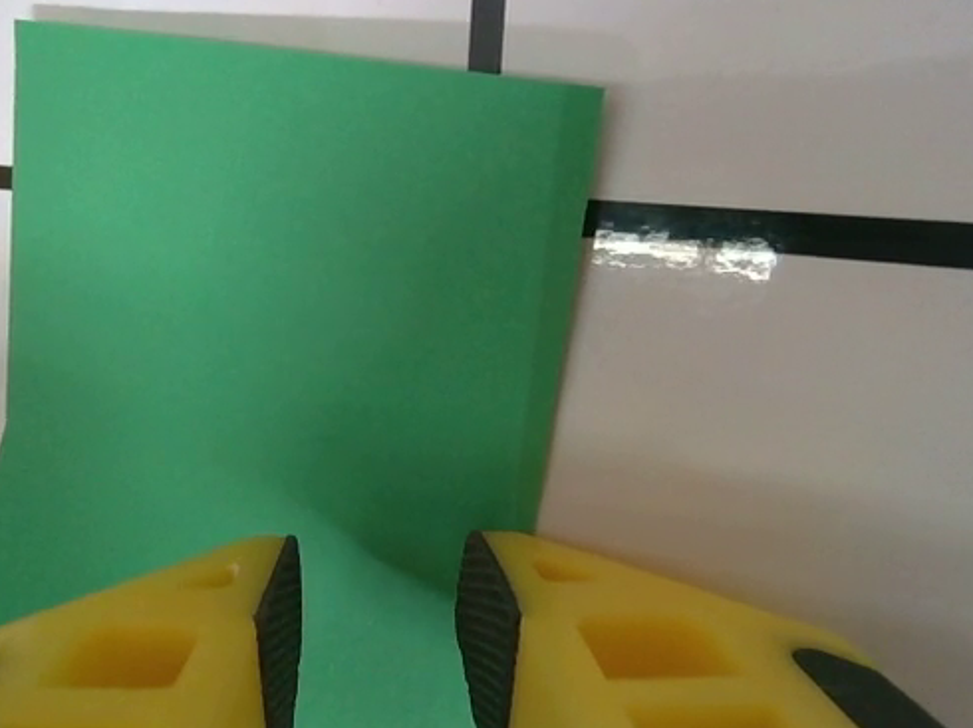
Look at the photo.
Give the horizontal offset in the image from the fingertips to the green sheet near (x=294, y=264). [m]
0.012 m left.
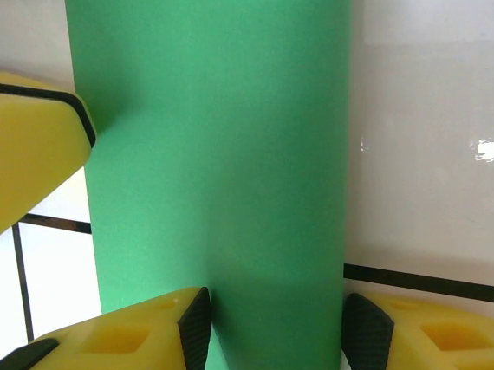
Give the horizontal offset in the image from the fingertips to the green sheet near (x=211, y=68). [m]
0.017 m left.
